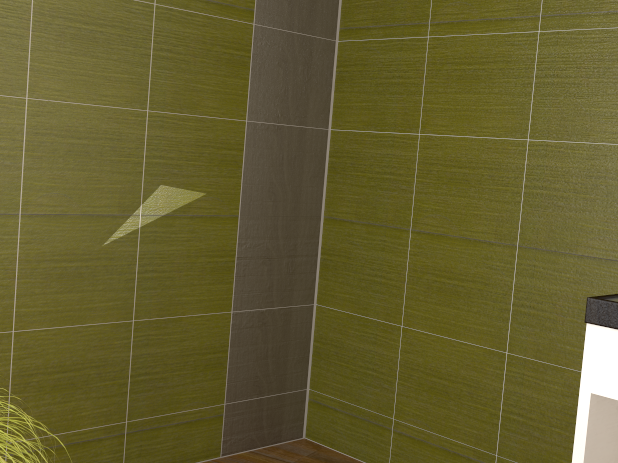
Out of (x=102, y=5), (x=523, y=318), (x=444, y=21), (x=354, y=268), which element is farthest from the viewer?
(x=354, y=268)

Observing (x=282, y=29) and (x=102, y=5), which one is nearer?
(x=102, y=5)

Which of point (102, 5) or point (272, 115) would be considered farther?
point (272, 115)

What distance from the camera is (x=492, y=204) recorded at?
3.59 metres

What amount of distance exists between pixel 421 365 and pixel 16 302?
67.5 inches

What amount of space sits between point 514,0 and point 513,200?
78cm

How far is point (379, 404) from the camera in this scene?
4.01 m

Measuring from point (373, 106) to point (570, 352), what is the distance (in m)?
1.38

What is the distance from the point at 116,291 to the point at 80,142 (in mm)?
608

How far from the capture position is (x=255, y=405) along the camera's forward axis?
160 inches

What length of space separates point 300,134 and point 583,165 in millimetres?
1297

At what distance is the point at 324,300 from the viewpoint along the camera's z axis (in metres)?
4.24

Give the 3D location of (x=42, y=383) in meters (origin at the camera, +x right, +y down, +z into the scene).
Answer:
(-0.99, 0.57, 3.26)

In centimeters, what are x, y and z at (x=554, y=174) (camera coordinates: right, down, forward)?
(92, -22, 341)

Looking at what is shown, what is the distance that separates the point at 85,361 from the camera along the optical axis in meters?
3.38

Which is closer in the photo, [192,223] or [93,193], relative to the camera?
[93,193]

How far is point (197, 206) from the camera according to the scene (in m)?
3.68

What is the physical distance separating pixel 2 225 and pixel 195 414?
125 cm

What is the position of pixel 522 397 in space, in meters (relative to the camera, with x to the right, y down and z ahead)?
(0.82, 0.64, 3.51)

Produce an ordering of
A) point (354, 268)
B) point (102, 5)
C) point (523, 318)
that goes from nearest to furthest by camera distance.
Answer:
point (102, 5)
point (523, 318)
point (354, 268)

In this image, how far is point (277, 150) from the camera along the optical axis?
156 inches

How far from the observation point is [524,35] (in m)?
3.49

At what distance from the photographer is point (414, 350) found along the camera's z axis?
387 cm
